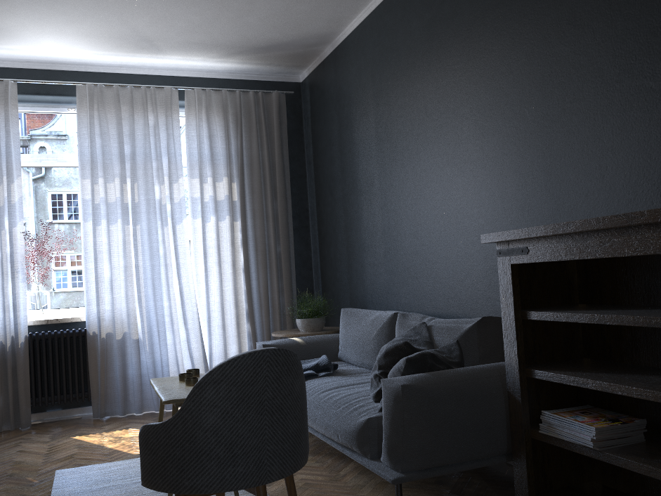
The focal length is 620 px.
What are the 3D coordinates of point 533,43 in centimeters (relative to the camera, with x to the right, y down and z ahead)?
(96, -97, 297)

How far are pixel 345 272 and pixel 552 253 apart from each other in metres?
3.05

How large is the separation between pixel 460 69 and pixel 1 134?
3665mm

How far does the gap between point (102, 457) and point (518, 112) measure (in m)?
3.17

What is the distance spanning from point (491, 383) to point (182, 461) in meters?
1.32

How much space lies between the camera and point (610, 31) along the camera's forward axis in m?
2.54

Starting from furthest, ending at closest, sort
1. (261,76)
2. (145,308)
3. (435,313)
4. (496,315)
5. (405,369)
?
(261,76), (145,308), (435,313), (496,315), (405,369)

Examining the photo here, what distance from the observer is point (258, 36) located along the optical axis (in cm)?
503

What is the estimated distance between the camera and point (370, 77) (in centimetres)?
464

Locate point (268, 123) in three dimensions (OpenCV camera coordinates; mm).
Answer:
(-575, -1158, 5791)

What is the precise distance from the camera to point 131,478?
3.40 m

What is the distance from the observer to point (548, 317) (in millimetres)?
2381

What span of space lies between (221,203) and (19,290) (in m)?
1.78

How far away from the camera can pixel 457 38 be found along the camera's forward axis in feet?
11.7

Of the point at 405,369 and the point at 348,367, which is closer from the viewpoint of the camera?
the point at 405,369

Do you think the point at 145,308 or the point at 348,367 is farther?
the point at 145,308

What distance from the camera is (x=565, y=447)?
2.32 m

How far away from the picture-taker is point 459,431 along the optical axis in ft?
8.33

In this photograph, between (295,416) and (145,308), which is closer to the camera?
(295,416)

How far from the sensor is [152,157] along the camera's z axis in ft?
17.6

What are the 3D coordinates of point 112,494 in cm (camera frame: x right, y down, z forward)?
(-111, 125, 314)

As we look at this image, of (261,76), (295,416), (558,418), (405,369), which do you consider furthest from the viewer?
(261,76)

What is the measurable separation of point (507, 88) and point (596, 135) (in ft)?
2.20
